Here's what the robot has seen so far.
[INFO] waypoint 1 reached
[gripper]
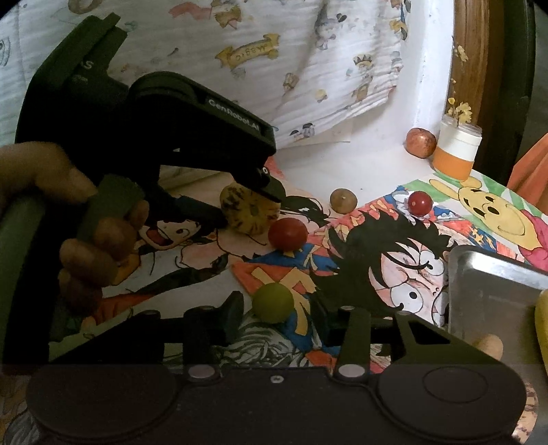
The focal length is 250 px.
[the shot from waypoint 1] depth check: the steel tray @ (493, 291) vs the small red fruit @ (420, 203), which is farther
the small red fruit

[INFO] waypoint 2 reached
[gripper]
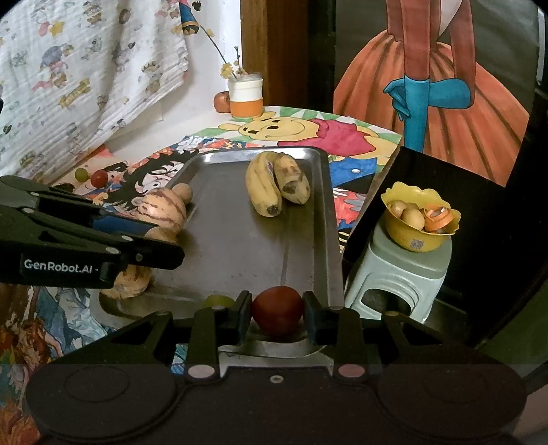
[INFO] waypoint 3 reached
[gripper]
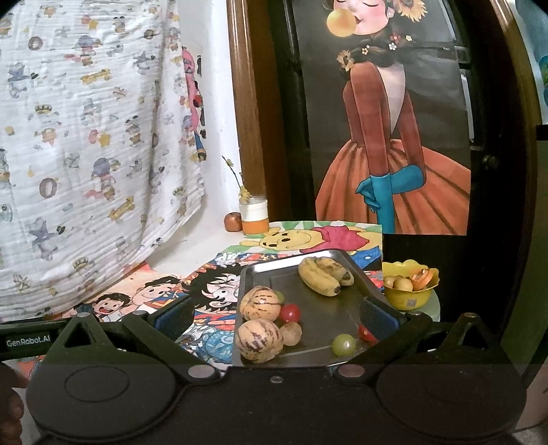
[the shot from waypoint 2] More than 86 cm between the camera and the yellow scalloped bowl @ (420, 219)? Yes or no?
no

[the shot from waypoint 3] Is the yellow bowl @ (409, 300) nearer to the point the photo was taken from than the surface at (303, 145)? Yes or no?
yes

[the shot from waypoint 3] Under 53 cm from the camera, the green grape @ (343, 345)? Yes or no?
yes

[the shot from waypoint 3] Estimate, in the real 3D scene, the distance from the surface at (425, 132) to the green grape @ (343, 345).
79.0 cm

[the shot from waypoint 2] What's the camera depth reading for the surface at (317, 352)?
14.0 cm

